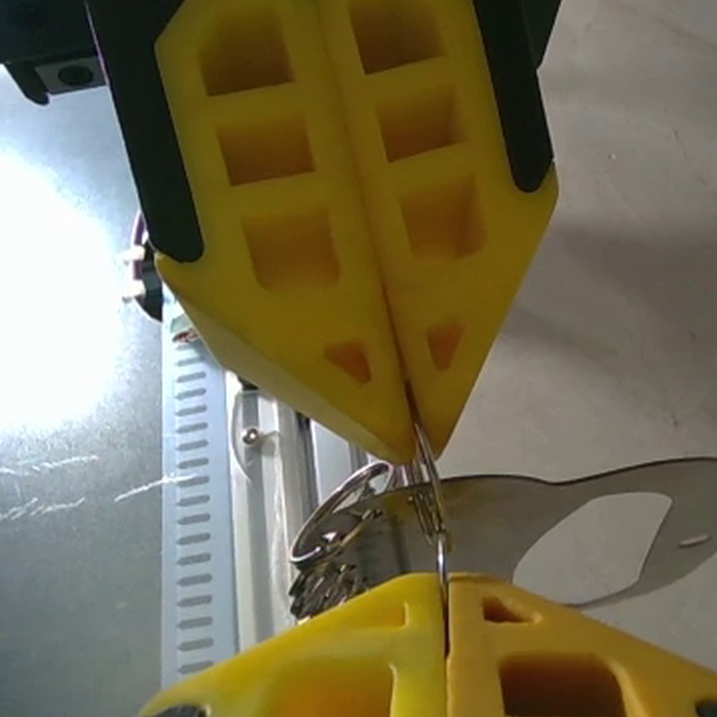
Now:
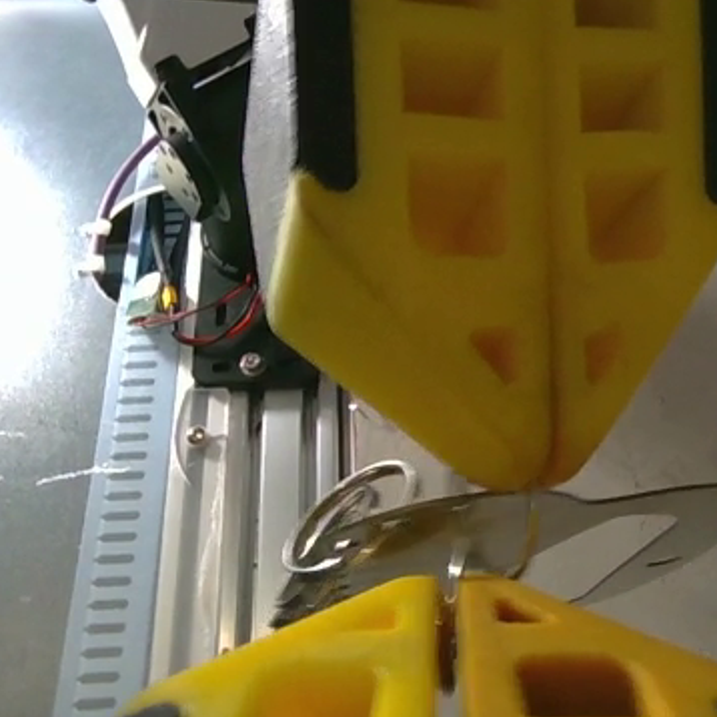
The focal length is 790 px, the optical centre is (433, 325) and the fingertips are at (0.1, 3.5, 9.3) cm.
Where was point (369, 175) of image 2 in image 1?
[212, 243]
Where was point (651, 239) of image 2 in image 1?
[475, 236]
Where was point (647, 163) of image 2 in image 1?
[455, 172]
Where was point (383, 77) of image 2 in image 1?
[206, 163]
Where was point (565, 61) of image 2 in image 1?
[361, 106]
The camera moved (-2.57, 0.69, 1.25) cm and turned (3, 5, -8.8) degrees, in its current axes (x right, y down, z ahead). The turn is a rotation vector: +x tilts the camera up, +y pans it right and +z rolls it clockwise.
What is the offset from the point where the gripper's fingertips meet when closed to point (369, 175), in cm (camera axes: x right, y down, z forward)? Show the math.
In image 1: (212, 243)
Lens distortion: small
Corrected for the turn = (212, 243) rotated by (-3, -5, 8.8) degrees = (150, 244)
Parallax in x = 150 - 369 = -219 px
Pixels from centre = 150 - 433 = -283 px
Depth = (focal length * move right - pixels from centre * move ahead) / parallax = (790 * (-2.57) - (-283) * 1.25) / (-219) = (-2030.3 - (-353.75)) / (-219) = -1676.55 / (-219) = 7.7 cm
Right of the camera = (x - centre x) * depth / focal length = (369 - 433) * 7.7 / 790 = -0.6 cm
Down from the camera = (y - centre y) * depth / focal length = (175 - 325) * 7.7 / 790 = -1.5 cm
From the fingertips = (right, down, depth) - fingertips = (-0.6, -1.5, 7.7) - (0.1, 3.5, 9.3) = (-0.7, -5.0, -1.6) cm
Would closing now pinch that exact spot? no
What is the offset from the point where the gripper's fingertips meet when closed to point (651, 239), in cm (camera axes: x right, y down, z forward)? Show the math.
In image 1: (475, 236)
Lens distortion: small
Corrected for the turn = (475, 236) rotated by (-3, -5, 8.8) degrees = (416, 280)
Parallax in x = 416 - 651 = -235 px
Pixels from centre = 416 - 433 = -17 px
Depth = (focal length * move right - pixels from centre * move ahead) / parallax = (790 * (-2.57) - (-17) * 1.25) / (-235) = (-2030.3 - (-21.25)) / (-235) = -2009.05 / (-235) = 8.5 cm
Right of the camera = (x - centre x) * depth / focal length = (651 - 433) * 8.5 / 790 = 2.3 cm
Down from the camera = (y - centre y) * depth / focal length = (239 - 325) * 8.5 / 790 = -0.9 cm
From the fingertips = (right, down, depth) - fingertips = (2.3, -0.9, 8.5) - (0.1, 3.5, 9.3) = (2.2, -4.4, -0.8) cm
Would closing now pinch that exact spot? no
